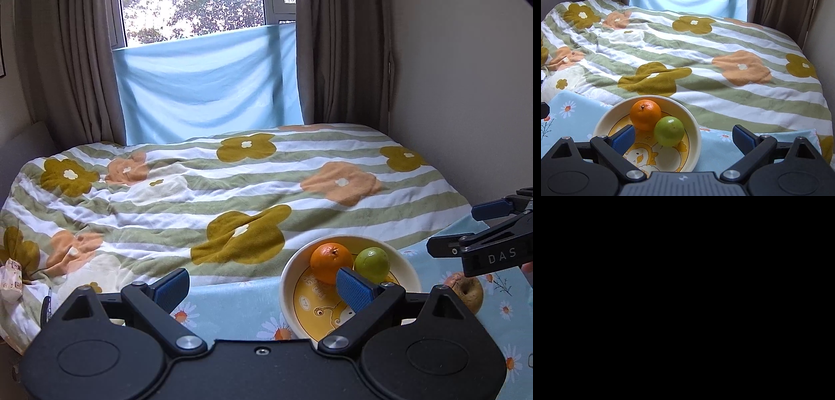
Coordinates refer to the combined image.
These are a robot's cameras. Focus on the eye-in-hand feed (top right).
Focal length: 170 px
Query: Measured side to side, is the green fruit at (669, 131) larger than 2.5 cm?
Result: Yes
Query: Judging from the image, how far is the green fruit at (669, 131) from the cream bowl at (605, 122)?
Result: 13.5 cm
